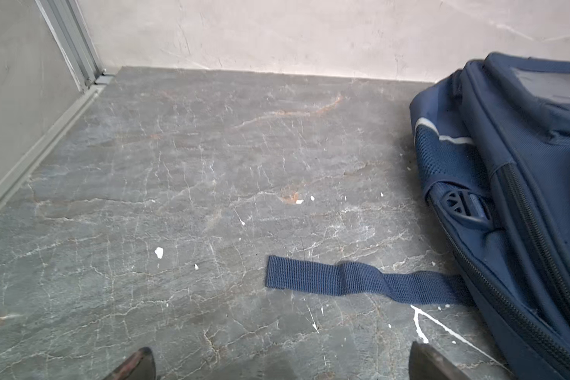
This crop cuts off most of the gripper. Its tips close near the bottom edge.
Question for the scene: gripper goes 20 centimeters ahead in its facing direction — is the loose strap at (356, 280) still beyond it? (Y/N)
N
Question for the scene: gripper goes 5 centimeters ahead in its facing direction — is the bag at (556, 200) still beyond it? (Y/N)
Y
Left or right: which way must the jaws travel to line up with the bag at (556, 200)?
The answer is right.
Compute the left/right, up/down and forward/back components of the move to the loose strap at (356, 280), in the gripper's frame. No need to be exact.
You'd move 6 centimeters to the right, 4 centimeters down and 10 centimeters forward.
